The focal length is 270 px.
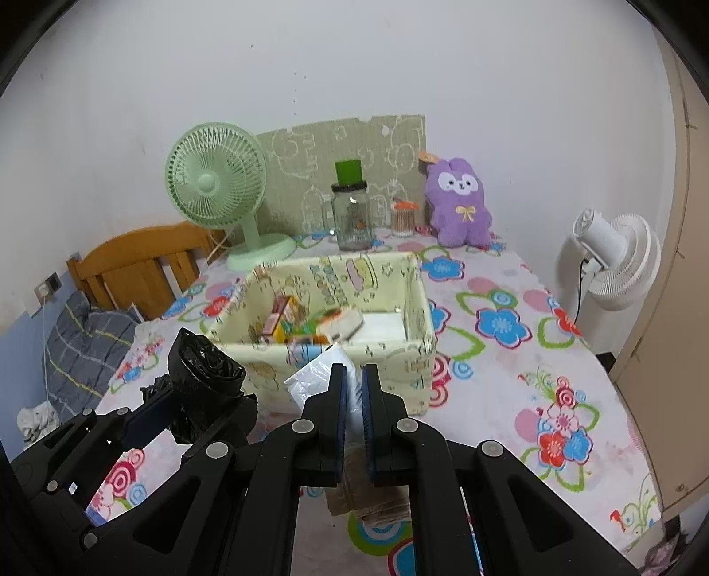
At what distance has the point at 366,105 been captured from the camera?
0.503m

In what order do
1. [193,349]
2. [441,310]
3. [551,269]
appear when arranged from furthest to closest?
[551,269]
[441,310]
[193,349]

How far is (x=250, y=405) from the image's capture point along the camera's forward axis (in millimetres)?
122

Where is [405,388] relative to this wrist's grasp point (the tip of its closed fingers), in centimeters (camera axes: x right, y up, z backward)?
(4.2, -3.3, -8.4)

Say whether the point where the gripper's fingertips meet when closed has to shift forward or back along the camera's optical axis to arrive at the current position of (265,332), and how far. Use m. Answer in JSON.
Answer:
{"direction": "forward", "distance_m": 0.152}

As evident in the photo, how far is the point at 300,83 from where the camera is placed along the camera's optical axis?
47.3 cm

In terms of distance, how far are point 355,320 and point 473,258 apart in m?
0.315

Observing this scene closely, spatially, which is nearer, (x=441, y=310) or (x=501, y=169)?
(x=441, y=310)

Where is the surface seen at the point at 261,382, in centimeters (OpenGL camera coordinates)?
(-7.9, -6.8, -22.2)

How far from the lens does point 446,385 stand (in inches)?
10.36

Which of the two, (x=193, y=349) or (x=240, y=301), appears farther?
(x=240, y=301)

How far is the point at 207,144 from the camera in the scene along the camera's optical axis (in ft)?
1.209

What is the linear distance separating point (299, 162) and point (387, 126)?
22.8cm

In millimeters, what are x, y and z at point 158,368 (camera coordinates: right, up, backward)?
(-290, -98, -326)

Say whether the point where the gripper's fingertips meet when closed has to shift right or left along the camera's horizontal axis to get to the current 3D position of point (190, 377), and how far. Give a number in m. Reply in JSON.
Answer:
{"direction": "left", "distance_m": 0.074}

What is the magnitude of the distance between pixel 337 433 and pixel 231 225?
51.8 centimetres

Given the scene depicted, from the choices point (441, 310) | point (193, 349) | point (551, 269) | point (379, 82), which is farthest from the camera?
point (551, 269)

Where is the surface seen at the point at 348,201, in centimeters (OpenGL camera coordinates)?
(-0.8, 19.8, -50.4)

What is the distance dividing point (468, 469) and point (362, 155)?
2.131ft

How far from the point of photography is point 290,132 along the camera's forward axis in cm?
54.8

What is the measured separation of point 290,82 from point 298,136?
0.480 ft

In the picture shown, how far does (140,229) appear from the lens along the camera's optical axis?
2.198ft

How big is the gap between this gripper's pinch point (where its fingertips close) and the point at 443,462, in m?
0.073

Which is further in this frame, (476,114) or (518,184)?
(518,184)

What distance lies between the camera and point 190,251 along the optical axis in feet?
2.367

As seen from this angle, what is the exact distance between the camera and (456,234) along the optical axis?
0.512 m
